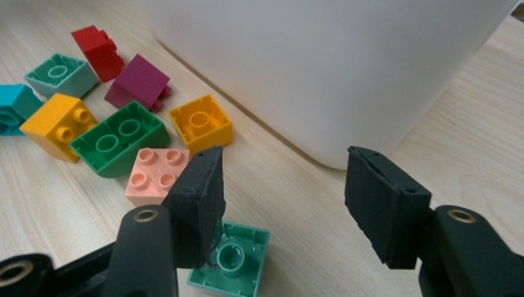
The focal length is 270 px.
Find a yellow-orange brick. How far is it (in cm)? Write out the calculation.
Position in the image: (58, 124)
Opposite edges: (44, 149), (83, 102)
Size in the image = sqrt((83 - 44)^2 + (149 - 102)^2) = 61 px
Real size: about 3.7 cm
Depth = focal length * real size / size in the image = 270 * 3.7 / 61 = 16.4 cm
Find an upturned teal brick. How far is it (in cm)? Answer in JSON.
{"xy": [231, 256], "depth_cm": 13.3}
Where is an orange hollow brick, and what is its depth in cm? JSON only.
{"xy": [200, 121], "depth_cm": 18.1}
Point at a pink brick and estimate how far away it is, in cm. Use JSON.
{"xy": [156, 173], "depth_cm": 15.3}
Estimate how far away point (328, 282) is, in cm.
13.9
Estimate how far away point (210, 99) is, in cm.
18.4
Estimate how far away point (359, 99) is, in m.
0.121
